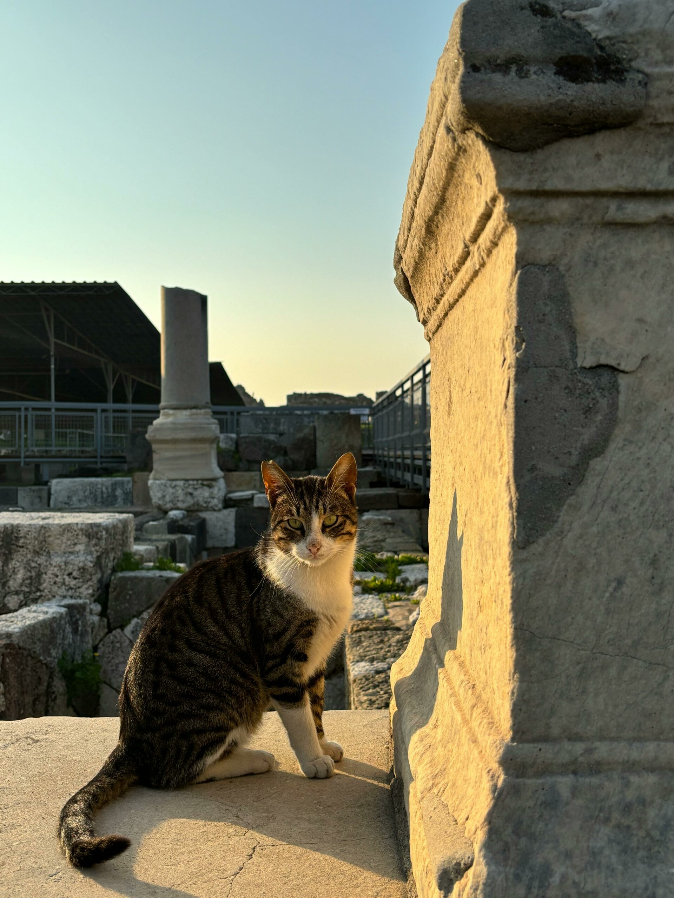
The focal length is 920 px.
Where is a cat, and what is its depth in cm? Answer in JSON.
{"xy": [235, 657], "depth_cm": 102.1}
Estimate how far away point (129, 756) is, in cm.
96.5
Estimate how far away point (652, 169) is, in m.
0.70
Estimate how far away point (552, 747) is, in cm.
70.4
